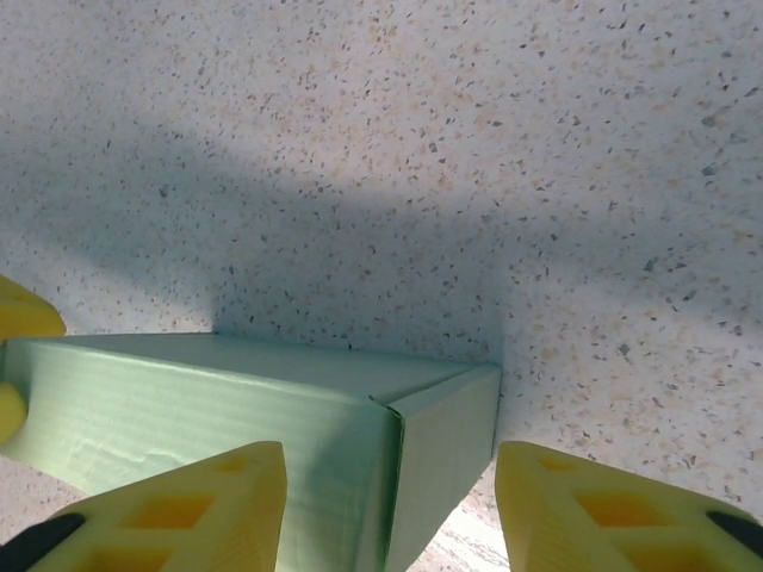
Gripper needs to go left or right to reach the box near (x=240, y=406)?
left
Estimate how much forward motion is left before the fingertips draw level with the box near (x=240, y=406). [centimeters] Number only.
2.2
